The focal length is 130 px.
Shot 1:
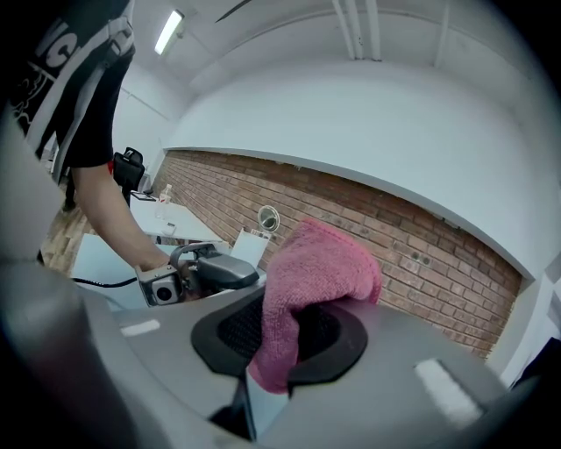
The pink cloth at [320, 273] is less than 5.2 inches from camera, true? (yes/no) Yes.
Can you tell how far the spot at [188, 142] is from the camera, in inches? Approx. 57.8 inches.
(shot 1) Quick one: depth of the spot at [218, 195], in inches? Approx. 42.3 inches.
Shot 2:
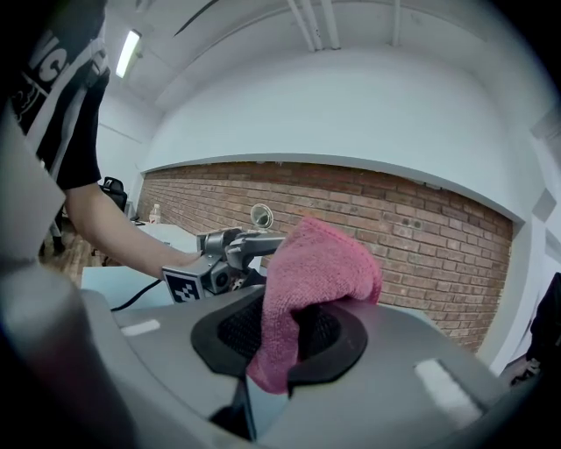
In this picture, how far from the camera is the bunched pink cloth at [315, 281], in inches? Approx. 2.8 inches.
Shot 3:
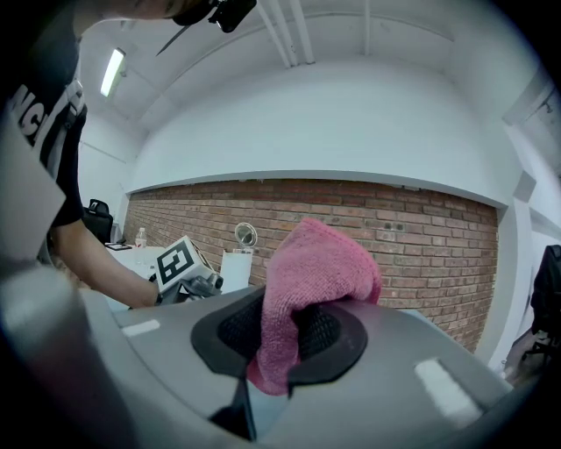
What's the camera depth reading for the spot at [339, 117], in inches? Approx. 25.2 inches.
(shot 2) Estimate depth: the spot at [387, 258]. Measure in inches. Approx. 21.7 inches.
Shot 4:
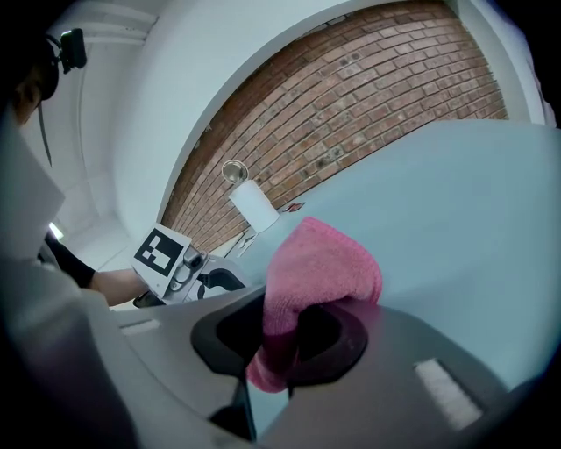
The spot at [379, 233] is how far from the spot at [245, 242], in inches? Approx. 21.0 inches.
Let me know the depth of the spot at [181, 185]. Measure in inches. Approx. 37.6 inches.
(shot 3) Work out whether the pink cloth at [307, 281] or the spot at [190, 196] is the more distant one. The spot at [190, 196].
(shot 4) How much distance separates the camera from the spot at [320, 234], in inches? Approx. 4.0 inches.
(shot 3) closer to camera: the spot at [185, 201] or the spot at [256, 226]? The spot at [256, 226].
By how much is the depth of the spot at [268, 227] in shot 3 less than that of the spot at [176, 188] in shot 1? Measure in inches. 29.9 inches.
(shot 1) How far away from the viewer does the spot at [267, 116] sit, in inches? Approx. 33.3 inches.
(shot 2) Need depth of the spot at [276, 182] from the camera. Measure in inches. Approx. 32.6 inches.
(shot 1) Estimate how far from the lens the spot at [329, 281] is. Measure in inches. Approx. 2.8 inches.
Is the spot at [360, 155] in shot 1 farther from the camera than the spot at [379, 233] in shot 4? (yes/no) Yes.
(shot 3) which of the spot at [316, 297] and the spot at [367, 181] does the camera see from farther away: The spot at [367, 181].
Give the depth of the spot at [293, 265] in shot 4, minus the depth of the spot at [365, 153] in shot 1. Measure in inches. -16.9 inches.
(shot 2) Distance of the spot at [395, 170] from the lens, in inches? Approx. 20.0 inches.
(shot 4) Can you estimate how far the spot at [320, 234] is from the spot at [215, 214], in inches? Approx. 41.9 inches.
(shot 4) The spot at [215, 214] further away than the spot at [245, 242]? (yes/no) Yes.
